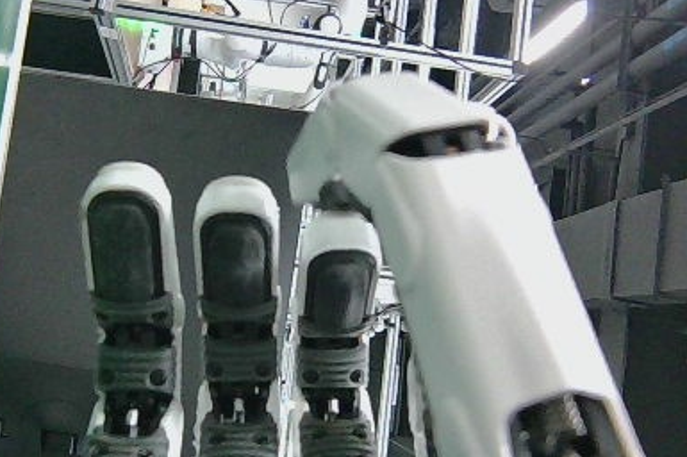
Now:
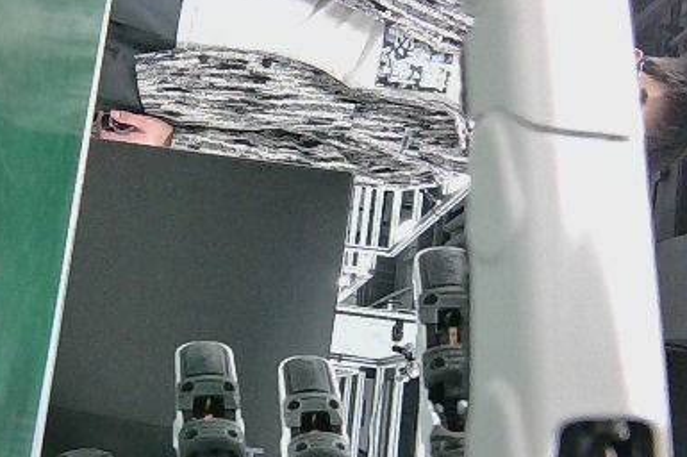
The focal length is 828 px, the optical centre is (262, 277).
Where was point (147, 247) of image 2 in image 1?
hidden
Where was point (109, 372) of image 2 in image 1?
[58, 321]
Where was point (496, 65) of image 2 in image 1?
moved
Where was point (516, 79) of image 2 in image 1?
moved
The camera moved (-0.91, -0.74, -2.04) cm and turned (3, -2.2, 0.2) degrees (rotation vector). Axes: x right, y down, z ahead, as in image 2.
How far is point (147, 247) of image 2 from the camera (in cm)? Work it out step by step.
In image 1: hidden, so can't triangulate
Depth by eye: about 59.0 cm
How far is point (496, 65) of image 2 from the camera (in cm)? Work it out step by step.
In image 1: it moved, so can't triangulate
Depth by eye: about 7.8 cm
